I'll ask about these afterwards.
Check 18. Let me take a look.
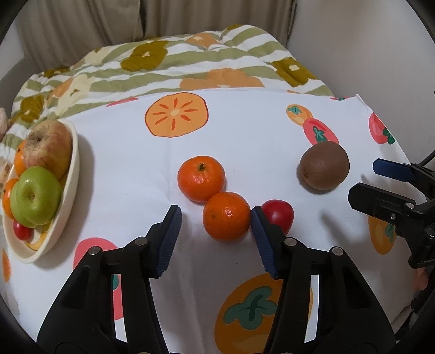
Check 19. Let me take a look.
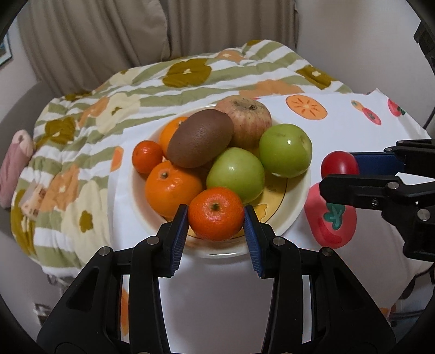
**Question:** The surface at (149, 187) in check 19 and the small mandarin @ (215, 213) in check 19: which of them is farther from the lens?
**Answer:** the surface at (149, 187) in check 19

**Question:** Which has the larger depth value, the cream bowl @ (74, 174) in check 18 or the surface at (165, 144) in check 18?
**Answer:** the surface at (165, 144) in check 18

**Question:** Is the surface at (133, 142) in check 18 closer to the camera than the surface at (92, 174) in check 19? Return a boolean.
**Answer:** true

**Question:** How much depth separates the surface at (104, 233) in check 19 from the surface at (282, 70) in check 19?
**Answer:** 30.5 centimetres

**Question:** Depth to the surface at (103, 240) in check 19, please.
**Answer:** 36.3 centimetres

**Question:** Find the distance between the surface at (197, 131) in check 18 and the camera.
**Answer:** 18.5 centimetres

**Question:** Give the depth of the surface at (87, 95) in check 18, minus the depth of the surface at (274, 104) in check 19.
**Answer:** 21.7 centimetres

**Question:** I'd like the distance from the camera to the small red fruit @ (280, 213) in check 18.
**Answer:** 11.6 centimetres

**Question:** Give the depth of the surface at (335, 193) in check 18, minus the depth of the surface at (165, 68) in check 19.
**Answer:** -66.7 centimetres

